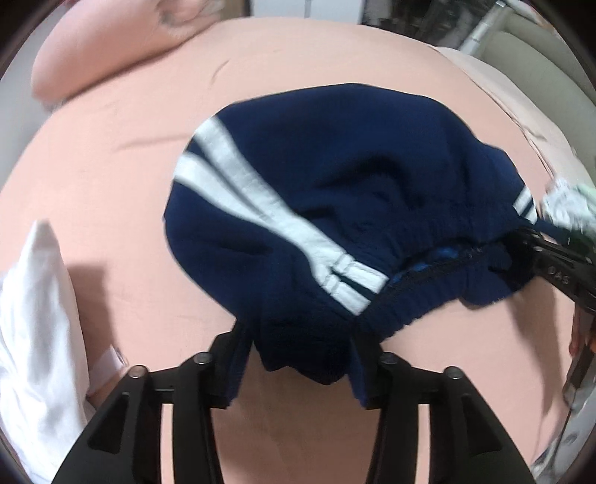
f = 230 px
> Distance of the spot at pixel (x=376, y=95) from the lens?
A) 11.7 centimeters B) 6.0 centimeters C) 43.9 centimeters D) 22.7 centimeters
A)
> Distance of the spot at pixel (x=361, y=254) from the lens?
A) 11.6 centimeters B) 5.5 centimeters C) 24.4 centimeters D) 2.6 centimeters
A)
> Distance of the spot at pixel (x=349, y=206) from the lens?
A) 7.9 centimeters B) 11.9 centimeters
B)
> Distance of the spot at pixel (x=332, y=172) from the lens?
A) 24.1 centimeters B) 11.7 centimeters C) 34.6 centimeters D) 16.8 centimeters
B)
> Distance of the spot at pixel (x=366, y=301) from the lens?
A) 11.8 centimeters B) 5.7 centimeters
A)
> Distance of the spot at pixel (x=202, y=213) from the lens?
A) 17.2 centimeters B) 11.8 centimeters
B)
